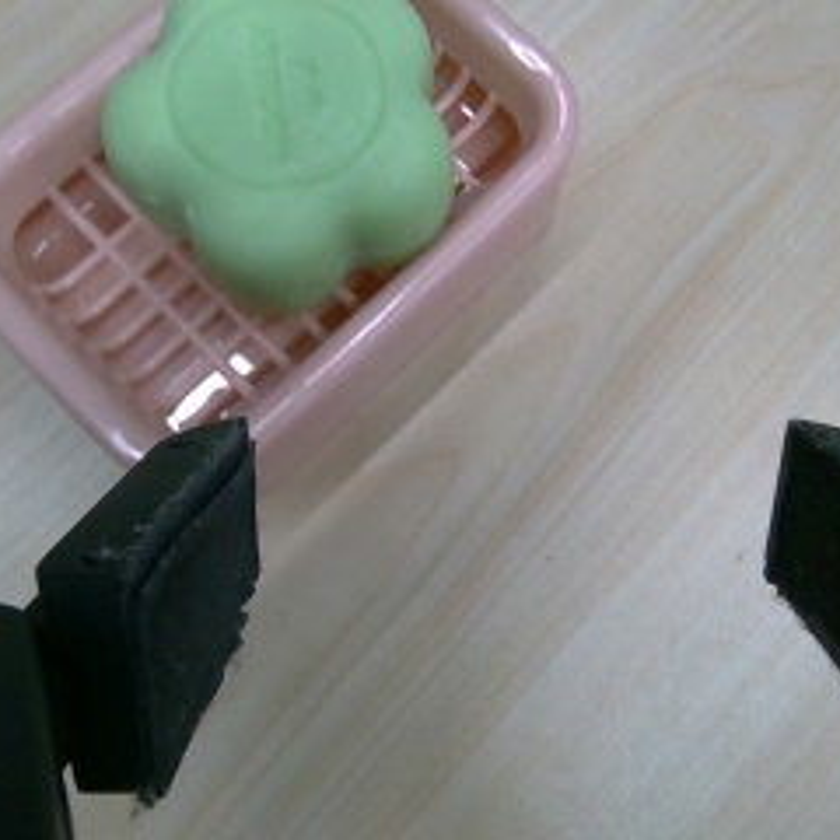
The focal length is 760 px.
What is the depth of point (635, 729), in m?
0.171
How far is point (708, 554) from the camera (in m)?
0.178
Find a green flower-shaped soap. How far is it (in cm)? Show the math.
Location: (278, 145)
Edge pixels: (106, 155), (456, 155)
Size in the image = 456 - 106 = 350 px
Real size ~ 6.4 cm
Distance from the camera = focal length * real size / size in the image = 760 * 6.4 / 350 = 13.9 cm
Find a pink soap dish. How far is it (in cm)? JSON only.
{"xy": [502, 183], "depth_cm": 15.7}
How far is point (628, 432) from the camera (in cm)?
18.2
